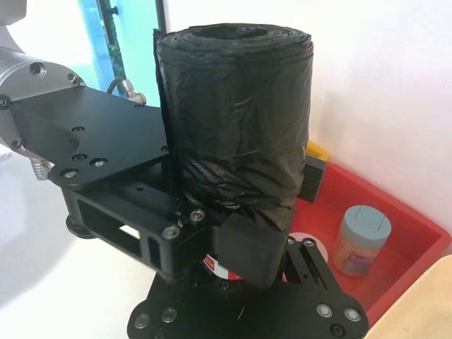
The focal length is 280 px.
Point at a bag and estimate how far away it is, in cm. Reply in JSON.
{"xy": [241, 114], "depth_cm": 7.6}
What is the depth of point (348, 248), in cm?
31.5
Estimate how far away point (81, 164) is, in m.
0.09
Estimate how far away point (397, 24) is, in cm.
29.3
